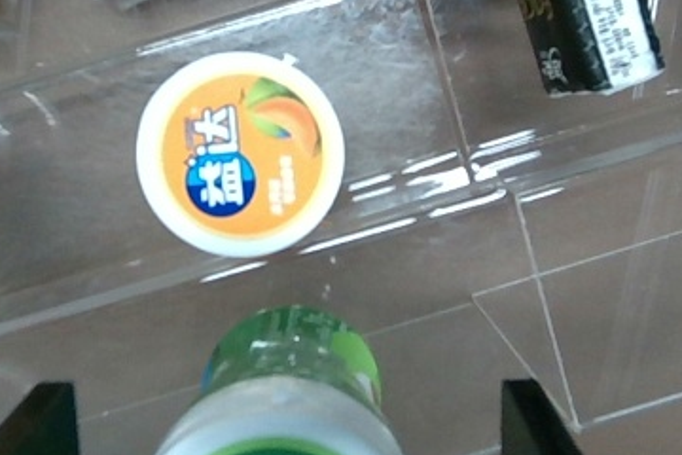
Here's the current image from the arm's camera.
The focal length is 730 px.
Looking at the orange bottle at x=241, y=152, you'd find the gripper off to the right in this shot.
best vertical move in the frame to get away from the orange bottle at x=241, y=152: down
